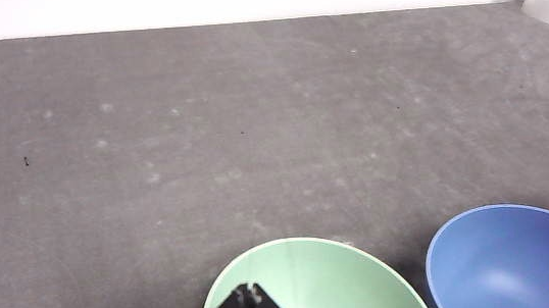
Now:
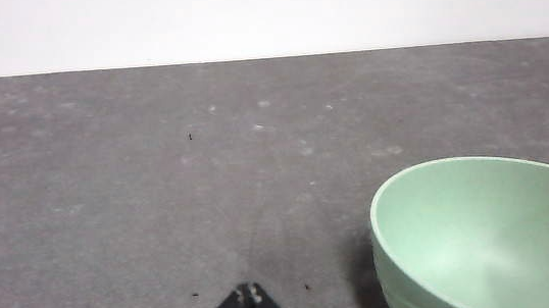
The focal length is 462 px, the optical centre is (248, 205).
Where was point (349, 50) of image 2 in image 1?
[195, 23]
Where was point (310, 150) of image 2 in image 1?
[157, 176]
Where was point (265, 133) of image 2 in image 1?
[110, 152]
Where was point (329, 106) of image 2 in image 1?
[175, 111]
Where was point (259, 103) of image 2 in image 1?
[102, 106]
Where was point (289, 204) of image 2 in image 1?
[136, 253]
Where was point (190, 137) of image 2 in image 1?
[26, 161]
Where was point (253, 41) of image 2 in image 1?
[90, 13]
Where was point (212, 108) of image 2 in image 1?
[49, 115]
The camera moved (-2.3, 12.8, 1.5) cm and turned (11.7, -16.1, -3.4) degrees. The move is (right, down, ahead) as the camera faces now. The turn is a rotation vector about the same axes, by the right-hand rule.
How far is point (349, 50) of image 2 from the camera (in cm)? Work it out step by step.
Same point in image 1: (195, 23)
Lens distortion: small
Corrected for the turn = (195, 23) rotated by (-11.7, 16.1, 3.4) degrees = (333, 126)
Disparity in y = 126 - 50 = 76 px
Pixels from centre = 126 - 205 = -79 px
Depth = (focal length * move down - pixels from centre * move ahead) / disparity = (462 * 12.8 - (-79) * 1.5) / 76 = (5913.6 - (-118.5)) / 76 = 6032.1 / 76 = 79.4 cm
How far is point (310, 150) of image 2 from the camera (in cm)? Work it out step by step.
Same point in image 1: (157, 176)
Lens distortion: small
Corrected for the turn = (157, 176) rotated by (-11.7, 16.1, 3.4) degrees = (287, 270)
Disparity in y = 270 - 150 = 120 px
Pixels from centre = 270 - 205 = 65 px
Depth = (focal length * move down - pixels from centre * move ahead) / disparity = (462 * 12.8 - 65 * 1.5) / 120 = (5913.6 - 97.5) / 120 = 5816.1 / 120 = 48.5 cm
